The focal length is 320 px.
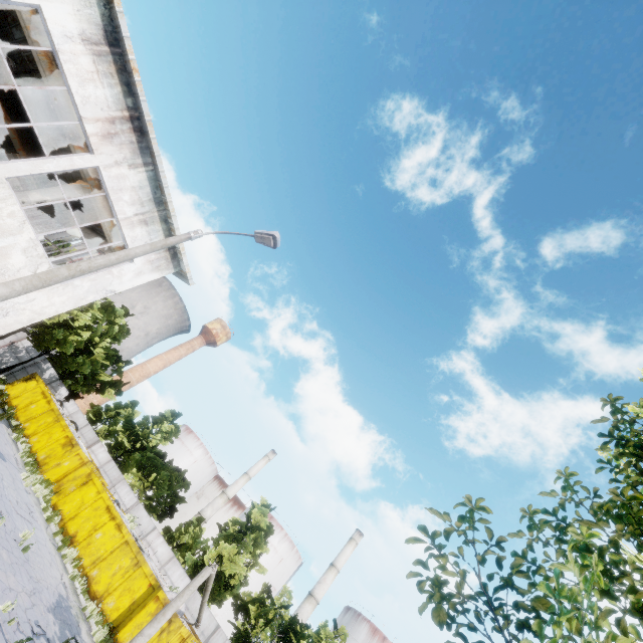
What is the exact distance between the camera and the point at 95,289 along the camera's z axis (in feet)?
42.0

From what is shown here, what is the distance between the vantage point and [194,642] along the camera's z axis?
16406mm

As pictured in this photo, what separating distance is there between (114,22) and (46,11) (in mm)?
1778

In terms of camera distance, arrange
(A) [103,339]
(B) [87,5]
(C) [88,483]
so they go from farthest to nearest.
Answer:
(A) [103,339]
(C) [88,483]
(B) [87,5]

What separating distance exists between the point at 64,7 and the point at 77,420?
35789 millimetres

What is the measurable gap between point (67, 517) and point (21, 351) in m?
20.1

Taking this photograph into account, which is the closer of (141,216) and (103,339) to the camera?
(141,216)

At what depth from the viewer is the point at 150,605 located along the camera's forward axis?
52.3 ft

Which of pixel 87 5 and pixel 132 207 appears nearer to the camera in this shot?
pixel 87 5

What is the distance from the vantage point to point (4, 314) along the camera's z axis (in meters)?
11.0

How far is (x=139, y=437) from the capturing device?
3409cm

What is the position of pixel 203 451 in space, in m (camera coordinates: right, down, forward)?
(-23.96, 26.41, 65.25)

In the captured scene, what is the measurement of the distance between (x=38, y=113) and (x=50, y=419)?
2135 centimetres

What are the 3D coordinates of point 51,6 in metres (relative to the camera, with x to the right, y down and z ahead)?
(-7.66, -8.95, 9.13)

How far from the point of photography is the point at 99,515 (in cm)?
1928

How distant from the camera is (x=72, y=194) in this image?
13.4 metres

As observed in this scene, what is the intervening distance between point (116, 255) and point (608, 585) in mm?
11359

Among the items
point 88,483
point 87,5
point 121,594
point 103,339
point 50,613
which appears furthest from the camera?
point 103,339

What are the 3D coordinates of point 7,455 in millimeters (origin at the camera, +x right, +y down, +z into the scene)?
(-17624, 7529, 18047)

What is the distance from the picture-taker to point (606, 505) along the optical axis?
377cm

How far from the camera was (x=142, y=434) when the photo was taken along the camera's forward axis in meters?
34.3

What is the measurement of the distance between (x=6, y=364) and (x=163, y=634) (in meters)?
29.2

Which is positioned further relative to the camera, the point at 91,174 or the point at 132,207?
the point at 91,174
